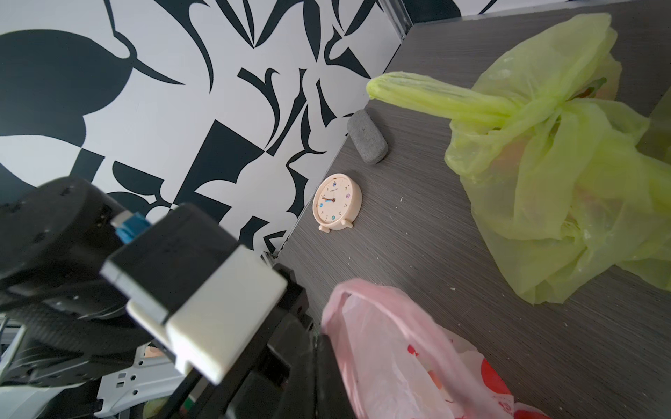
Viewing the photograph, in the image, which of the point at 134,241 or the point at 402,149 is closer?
the point at 134,241

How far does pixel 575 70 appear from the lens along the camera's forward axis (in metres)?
0.183

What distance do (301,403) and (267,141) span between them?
0.599 metres

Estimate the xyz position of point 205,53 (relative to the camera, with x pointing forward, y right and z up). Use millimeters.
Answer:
(463, -231, 292)

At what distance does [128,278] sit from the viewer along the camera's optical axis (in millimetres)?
64

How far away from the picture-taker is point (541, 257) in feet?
0.809

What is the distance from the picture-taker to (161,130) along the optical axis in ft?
1.559

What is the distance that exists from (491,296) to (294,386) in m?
0.363

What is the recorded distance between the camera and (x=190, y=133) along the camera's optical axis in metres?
0.505

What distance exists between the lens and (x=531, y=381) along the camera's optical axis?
0.910 feet

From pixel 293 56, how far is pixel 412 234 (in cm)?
46.1

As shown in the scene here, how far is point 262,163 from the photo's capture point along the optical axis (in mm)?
620

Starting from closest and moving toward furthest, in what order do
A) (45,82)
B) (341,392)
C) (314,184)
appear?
1. (341,392)
2. (45,82)
3. (314,184)

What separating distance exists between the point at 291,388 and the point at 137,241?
60 mm

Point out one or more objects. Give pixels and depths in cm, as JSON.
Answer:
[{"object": "grey case", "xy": [366, 137], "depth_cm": 54.2}, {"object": "small clock", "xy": [336, 204], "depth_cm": 54.8}]

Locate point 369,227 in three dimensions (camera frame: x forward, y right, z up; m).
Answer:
(0.503, 0.099, -0.032)

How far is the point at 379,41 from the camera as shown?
2.129 feet

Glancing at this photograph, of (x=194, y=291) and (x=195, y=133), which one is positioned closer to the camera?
(x=194, y=291)
